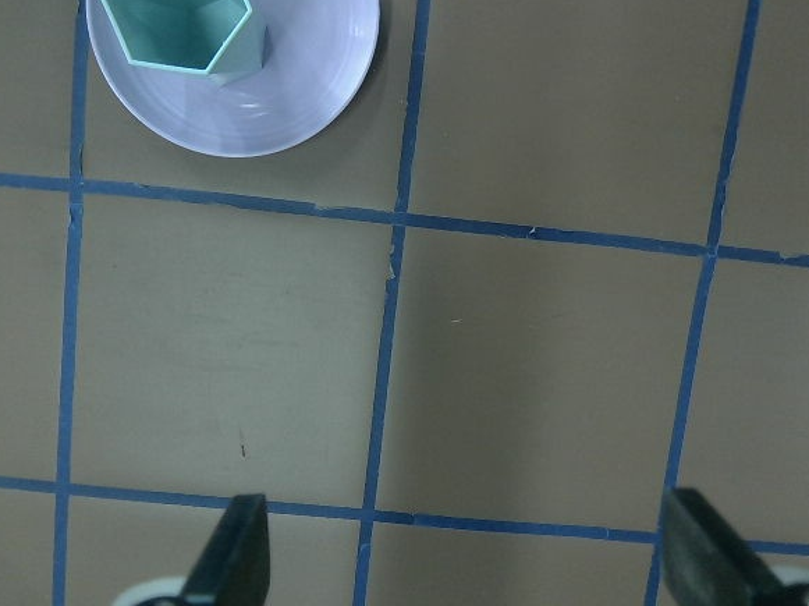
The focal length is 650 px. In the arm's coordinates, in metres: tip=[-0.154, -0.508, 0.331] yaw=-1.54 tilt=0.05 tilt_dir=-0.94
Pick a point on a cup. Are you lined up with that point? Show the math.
Cup: pixel (181, 14)
Spot straight below the gripper: (413, 311)
Offset right in the picture ≈ -0.157 m
Offset up in the picture ≈ 0.216 m
Picture right, in the arm's axes = (cos(yaw), sin(yaw)) = (cos(-1.54), sin(-1.54)) = (0.031, -1.000)
Picture up, in the arm's axes = (-sin(yaw), cos(yaw)) = (1.000, 0.031)
Move = offset right × picture right + offset up × picture up = -0.157 × (0.031, -1.000) + 0.216 × (1.000, 0.031) = (0.211, 0.164) m
Goal = tip + move = (-0.154, -0.508) + (0.211, 0.164) = (0.057, -0.344) m
Distance to move = √(0.211² + 0.164²) = 0.267 m
Lined up (within 0.02 m)? 0.267 ≥ 0.02, so no
